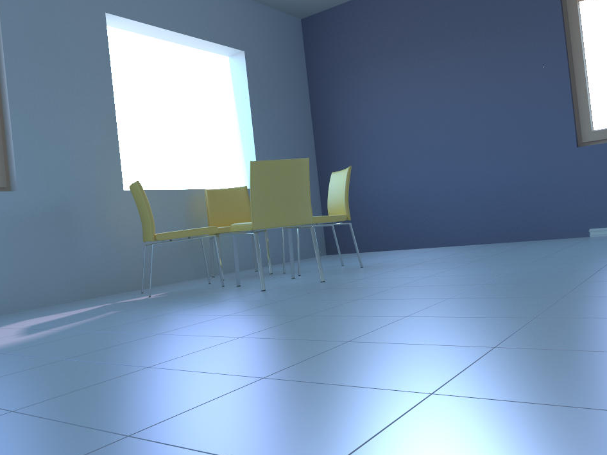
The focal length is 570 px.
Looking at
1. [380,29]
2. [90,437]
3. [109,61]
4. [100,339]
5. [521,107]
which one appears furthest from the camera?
[380,29]

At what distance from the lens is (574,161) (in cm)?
454

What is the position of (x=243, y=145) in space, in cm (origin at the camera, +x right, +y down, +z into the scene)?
(-56, -76, 526)

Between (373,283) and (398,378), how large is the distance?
68.6 inches

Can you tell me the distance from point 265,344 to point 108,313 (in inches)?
56.8

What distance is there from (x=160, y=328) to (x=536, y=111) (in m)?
3.78

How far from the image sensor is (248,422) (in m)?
0.96

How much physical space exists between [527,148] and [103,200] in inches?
133

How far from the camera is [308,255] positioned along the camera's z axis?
5716 mm

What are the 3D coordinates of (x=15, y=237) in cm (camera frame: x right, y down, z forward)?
(-171, 6, 334)

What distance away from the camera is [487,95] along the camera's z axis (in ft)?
16.1

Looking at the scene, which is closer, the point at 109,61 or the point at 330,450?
the point at 330,450

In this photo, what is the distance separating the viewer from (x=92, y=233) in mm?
3764

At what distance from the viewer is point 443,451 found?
76cm

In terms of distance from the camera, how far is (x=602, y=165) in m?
4.43

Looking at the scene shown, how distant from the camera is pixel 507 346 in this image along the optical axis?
1292 millimetres

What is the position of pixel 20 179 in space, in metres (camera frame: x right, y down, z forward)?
(-1.70, -0.29, 3.40)

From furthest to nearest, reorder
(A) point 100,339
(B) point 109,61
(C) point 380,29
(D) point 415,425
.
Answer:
1. (C) point 380,29
2. (B) point 109,61
3. (A) point 100,339
4. (D) point 415,425

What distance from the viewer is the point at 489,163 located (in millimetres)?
4926

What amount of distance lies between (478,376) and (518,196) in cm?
404

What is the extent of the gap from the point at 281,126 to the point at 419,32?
155cm

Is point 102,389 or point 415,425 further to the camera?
point 102,389

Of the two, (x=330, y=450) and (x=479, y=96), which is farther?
(x=479, y=96)
